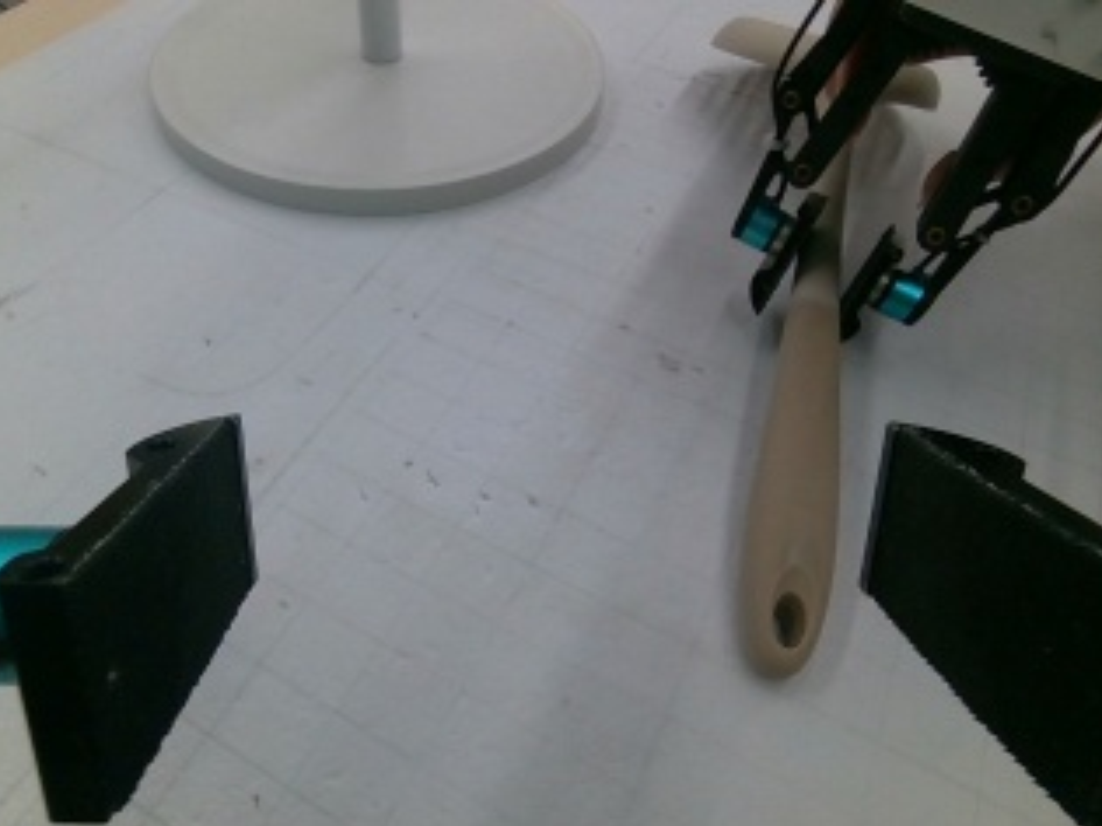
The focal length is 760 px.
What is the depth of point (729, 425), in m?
0.245
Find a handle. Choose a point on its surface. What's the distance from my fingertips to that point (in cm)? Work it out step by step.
Where the fingertips would meet: at (548, 470), depth ≈ 11.4 cm
Handle: at (799, 474), depth ≈ 21.4 cm
Forward = object depth - fingertip depth = 21.4 - 11.4 = 10.0 cm
Right of the fingertips ≈ 7.9 cm
Down from the fingertips ≈ 0.8 cm
Distance = √(forward² + right² + down²) = √(10.0² + 7.9² + 0.8²) = 12.8 cm
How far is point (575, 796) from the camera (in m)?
0.178
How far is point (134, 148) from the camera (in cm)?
32.4
